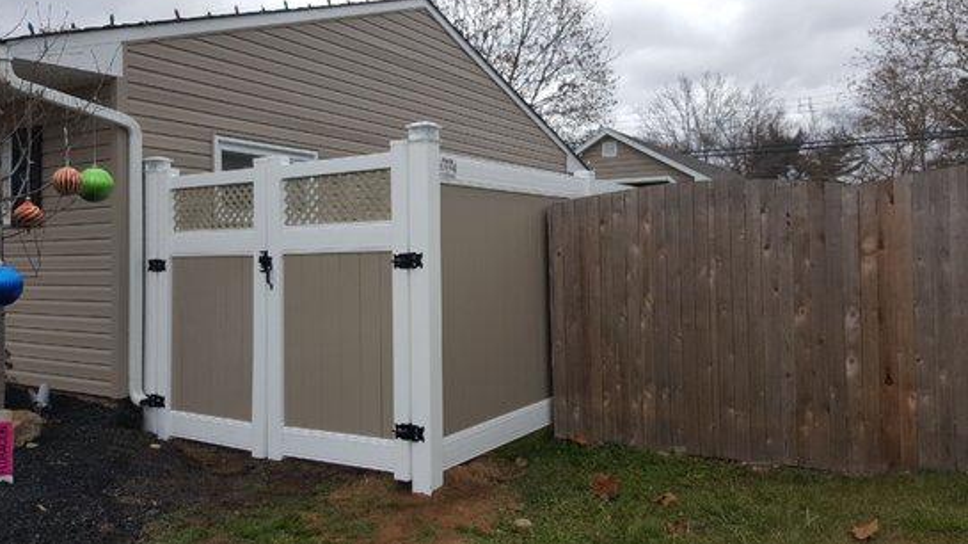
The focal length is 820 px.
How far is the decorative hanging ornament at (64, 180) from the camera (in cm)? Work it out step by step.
Endpoints: (66, 165), (66, 195)
Actual size ≈ 18.7 cm
Apparent size = 195 - 165 = 30 px
Distance from the camera = focal length × actual size / apparent size = 820 × 18.7 / 30 = 511.1 cm
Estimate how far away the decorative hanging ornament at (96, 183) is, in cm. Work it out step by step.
Endpoints: (96, 165), (96, 202)
Actual size ≈ 23.3 cm
Apparent size = 202 - 165 = 37 px
Distance from the camera = focal length × actual size / apparent size = 820 × 23.3 / 37 = 516.4 cm
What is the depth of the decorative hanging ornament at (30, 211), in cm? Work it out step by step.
Endpoints: (11, 214), (45, 214)
Actual size ≈ 20.9 cm
Apparent size = 45 - 11 = 34 px
Distance from the camera = focal length × actual size / apparent size = 820 × 20.9 / 34 = 504.1 cm
